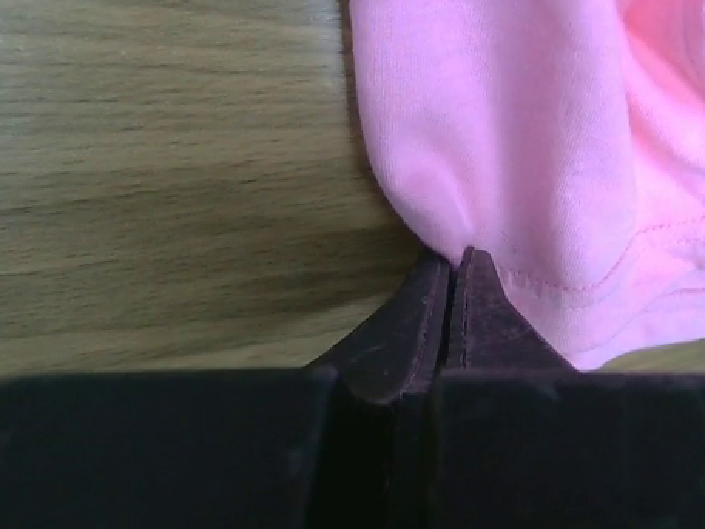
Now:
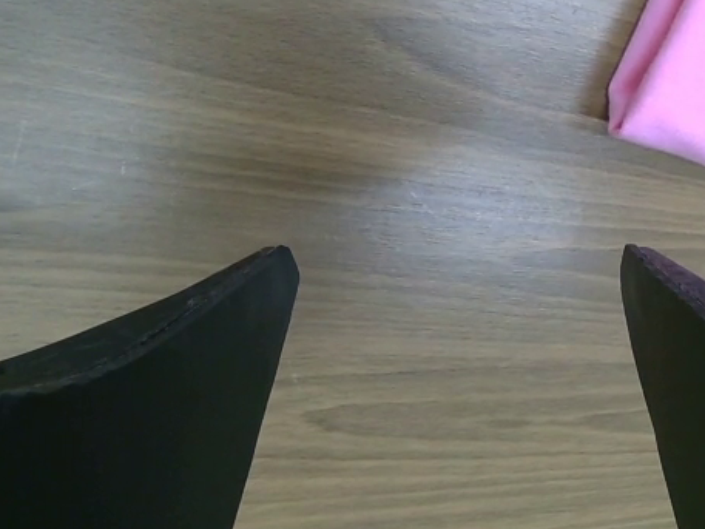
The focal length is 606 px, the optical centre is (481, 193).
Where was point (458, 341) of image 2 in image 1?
[114, 134]
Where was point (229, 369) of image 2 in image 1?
on the gripper
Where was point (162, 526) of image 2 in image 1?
on the gripper
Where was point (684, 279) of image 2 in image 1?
on the gripper
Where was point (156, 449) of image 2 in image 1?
on the gripper
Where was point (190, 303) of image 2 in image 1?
on the gripper
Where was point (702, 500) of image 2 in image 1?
on the gripper
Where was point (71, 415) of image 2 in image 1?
on the gripper
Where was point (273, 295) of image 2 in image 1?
on the gripper
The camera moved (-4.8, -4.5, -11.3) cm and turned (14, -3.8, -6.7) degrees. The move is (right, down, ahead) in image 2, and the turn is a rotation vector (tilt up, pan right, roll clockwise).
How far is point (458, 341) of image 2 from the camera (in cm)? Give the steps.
Match in image 1: (114, 134)
Lens distortion: small
Without the rotation = (114, 134) rotated by (-14, 3.8, 6.7) degrees = (168, 243)
Shift in x = 168 - 458 = -290 px
Pixels from centre = 168 - 481 = -313 px
Depth = (focal length × move right - pixels from centre × move ahead) / shift = (606 × (-4.8) - (-313) × (-11.3)) / (-290) = (-2908.8 - 3536.9) / (-290) = -6445.7 / (-290) = 22.2 cm
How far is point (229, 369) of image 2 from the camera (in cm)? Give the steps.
Match in image 1: it moves with the camera, so can't triangulate
Depth by eye ≈ 11.2 cm
